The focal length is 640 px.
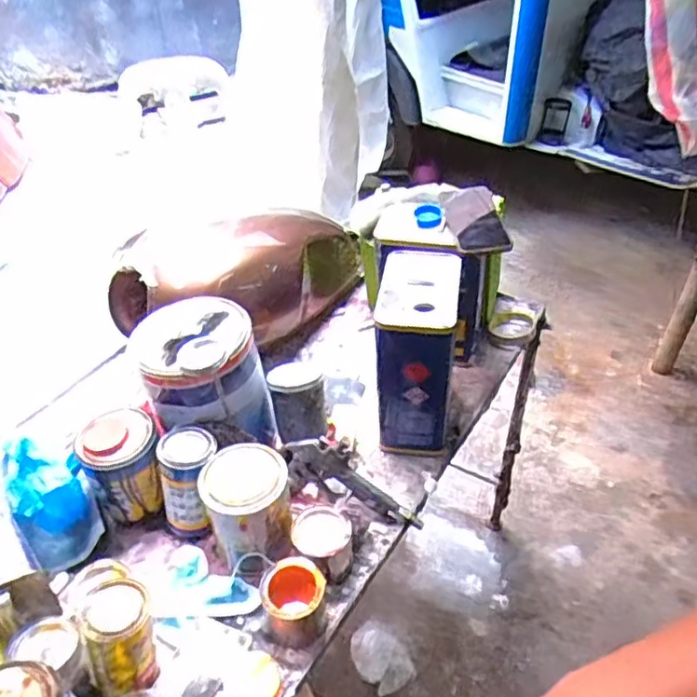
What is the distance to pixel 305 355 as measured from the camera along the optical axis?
3.837 feet

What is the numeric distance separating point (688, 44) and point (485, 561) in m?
1.236

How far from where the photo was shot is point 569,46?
8.080 feet

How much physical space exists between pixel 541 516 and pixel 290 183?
1.151 metres

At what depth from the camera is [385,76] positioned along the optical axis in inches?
106.50

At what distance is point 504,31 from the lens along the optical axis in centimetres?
252.3

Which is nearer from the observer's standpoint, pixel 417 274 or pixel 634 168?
pixel 417 274

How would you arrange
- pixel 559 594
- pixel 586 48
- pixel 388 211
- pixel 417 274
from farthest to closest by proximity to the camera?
pixel 586 48 → pixel 559 594 → pixel 388 211 → pixel 417 274

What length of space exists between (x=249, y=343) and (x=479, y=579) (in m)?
1.004

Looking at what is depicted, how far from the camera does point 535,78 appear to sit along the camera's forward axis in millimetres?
2479

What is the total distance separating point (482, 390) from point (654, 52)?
0.798m

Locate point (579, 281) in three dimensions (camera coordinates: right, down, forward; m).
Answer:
(0.930, -0.269, 2.568)

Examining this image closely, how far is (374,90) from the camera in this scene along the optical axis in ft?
8.913

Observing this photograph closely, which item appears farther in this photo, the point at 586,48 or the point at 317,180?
the point at 586,48

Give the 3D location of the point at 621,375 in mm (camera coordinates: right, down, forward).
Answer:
(921, 89, 2145)

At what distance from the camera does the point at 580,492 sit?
1772 mm

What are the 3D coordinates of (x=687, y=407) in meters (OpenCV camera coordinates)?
(1.081, 0.189, 2.033)

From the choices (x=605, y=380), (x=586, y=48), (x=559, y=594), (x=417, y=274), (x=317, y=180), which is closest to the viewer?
(x=417, y=274)

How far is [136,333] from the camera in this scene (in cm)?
94.7

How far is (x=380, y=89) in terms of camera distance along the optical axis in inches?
107.14

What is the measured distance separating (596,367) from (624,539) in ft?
2.304

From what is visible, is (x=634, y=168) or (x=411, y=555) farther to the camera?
(x=634, y=168)

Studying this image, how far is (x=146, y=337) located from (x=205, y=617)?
402 mm
